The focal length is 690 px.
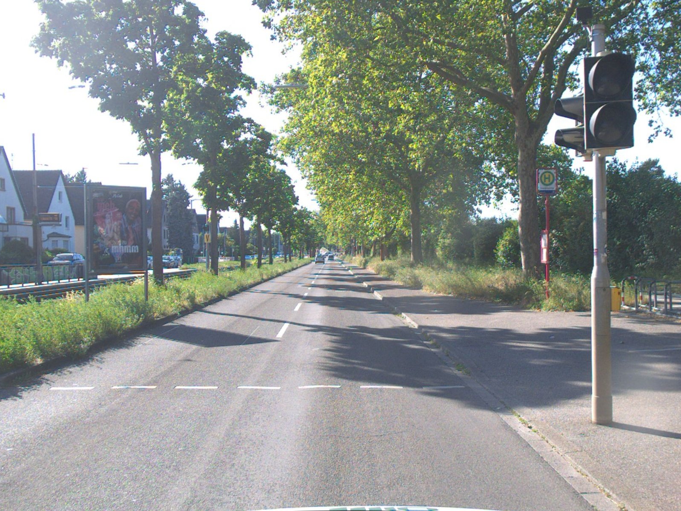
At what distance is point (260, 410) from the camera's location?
22.4ft

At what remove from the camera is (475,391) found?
7.61 metres

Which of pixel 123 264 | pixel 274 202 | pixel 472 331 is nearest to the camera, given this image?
pixel 472 331

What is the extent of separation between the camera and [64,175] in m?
78.5

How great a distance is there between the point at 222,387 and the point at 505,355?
404 cm

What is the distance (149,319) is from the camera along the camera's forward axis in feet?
47.5

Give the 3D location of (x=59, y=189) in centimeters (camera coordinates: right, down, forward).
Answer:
(-3155, -705, 7760)

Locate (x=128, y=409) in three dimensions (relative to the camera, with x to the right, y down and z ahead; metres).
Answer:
(-2.09, 1.45, 6.81)

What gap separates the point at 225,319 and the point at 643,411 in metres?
11.3

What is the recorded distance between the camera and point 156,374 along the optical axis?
8.63 m

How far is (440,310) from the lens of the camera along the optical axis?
57.1 ft

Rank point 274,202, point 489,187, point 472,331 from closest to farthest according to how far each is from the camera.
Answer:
point 472,331
point 489,187
point 274,202

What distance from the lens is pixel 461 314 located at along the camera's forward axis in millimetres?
15927

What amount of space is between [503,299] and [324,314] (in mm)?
5026

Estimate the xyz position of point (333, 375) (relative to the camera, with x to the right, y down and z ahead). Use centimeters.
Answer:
(-9, 143, 858)

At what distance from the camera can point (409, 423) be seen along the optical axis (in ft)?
20.5

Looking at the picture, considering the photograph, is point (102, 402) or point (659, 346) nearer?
point (102, 402)

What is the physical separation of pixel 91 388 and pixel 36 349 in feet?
5.41

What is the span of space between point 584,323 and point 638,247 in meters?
11.7

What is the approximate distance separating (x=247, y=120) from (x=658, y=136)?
56.2ft

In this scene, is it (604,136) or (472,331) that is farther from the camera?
(472,331)

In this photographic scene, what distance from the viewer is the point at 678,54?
4.87 m

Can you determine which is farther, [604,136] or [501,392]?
[501,392]
